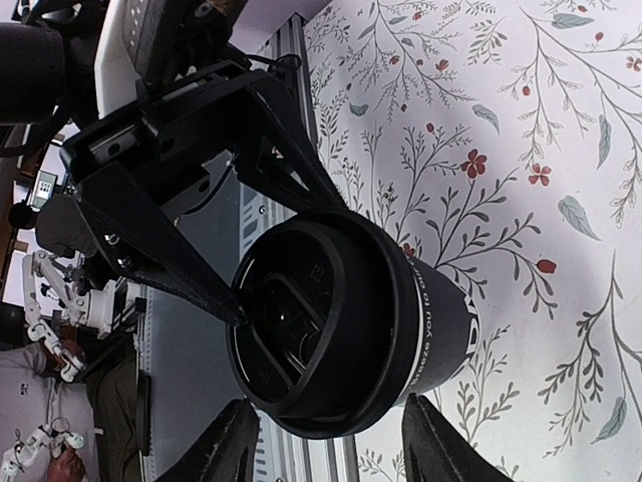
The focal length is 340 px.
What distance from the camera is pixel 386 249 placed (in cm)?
10.3

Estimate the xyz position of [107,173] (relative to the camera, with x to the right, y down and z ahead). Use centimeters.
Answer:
(-7.9, -2.4, 10.7)

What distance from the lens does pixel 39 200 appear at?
7.919 ft

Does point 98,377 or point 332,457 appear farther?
point 98,377

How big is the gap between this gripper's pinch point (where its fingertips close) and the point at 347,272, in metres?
0.043

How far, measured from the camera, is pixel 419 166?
23.8 cm

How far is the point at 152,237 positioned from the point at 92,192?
2.9 centimetres

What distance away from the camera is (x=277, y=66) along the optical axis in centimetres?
42.9

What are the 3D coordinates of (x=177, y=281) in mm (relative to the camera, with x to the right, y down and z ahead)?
(-61, 18, 134)

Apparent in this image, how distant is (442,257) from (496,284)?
41 millimetres

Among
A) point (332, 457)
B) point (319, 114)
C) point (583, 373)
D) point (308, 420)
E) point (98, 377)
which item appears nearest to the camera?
point (308, 420)

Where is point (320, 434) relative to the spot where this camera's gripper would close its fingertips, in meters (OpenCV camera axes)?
(-0.002, 0.012, 0.007)

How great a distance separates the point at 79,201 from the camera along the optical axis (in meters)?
0.101

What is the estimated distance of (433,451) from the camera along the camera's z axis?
6.5cm

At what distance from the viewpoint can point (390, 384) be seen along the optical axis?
3.71 inches

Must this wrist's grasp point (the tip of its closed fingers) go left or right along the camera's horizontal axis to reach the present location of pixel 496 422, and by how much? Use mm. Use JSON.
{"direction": "right", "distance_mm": 95}

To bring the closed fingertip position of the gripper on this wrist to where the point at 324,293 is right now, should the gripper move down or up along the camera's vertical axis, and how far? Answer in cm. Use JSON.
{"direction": "up", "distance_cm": 3.4}

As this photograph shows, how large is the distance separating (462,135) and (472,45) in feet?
0.274

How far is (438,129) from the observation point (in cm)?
23.2

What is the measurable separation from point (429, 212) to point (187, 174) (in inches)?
6.09

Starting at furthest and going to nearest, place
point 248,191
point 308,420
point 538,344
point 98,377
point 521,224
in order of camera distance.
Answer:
1. point 98,377
2. point 248,191
3. point 521,224
4. point 538,344
5. point 308,420

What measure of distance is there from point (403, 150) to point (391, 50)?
118 millimetres

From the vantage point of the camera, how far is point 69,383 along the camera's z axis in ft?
2.530

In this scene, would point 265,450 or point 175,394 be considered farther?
point 175,394

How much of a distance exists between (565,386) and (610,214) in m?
0.093

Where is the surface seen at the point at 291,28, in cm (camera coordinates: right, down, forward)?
(-4.9, -33.0, 46.8)

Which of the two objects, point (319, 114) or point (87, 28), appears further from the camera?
point (319, 114)
